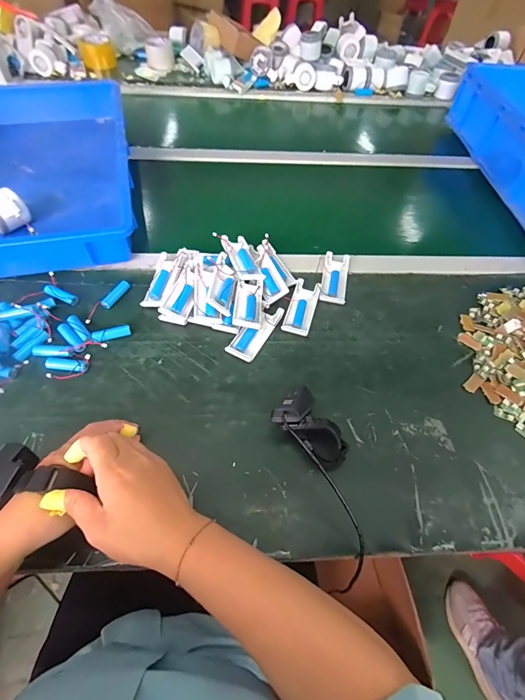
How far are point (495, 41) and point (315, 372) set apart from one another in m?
1.278

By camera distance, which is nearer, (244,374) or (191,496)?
(191,496)

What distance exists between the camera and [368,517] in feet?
1.203

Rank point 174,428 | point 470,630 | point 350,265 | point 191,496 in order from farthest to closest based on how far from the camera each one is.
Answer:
point 470,630 → point 350,265 → point 174,428 → point 191,496

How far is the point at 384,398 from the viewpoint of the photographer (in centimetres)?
44.8

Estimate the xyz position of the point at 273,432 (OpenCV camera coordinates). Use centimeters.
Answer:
(1.4, 9.9, 41.3)

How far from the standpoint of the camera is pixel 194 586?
0.843 feet

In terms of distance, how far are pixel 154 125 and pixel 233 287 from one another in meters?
0.803

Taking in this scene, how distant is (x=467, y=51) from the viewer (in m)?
1.023

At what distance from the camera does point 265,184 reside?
1370 millimetres

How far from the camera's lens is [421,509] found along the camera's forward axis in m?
0.372

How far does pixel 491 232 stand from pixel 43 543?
0.962 metres

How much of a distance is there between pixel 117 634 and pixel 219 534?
228 mm

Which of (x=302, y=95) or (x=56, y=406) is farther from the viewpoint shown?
(x=302, y=95)

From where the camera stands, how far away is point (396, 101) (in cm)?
98.1

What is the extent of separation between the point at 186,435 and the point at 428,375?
33.2 centimetres

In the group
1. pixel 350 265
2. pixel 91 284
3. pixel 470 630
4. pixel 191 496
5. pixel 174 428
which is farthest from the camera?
pixel 470 630

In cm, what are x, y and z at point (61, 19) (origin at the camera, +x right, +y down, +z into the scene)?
(-58.6, -96.1, 99.8)

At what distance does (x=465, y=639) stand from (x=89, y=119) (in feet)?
5.007

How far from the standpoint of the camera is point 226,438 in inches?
16.01

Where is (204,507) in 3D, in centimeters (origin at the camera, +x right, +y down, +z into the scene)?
(-6.2, 16.7, 36.3)

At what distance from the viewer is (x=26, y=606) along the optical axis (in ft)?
2.869

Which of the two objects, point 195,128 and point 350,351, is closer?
point 350,351
